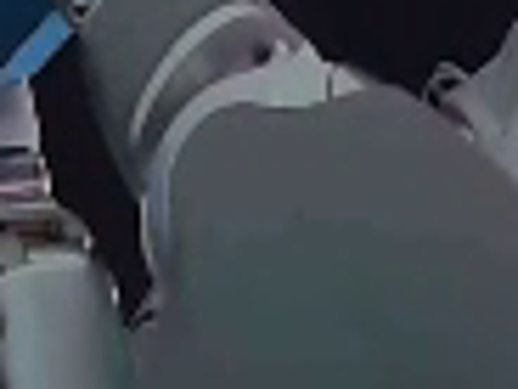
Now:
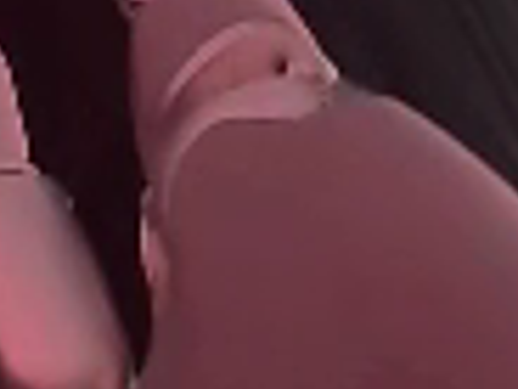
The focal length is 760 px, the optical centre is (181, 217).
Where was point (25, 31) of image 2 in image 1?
out of view
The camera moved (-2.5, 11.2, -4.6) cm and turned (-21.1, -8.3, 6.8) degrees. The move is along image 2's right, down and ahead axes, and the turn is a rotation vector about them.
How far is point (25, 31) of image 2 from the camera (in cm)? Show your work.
Match in image 1: out of view, so can't triangulate
Depth ≈ 58.5 cm
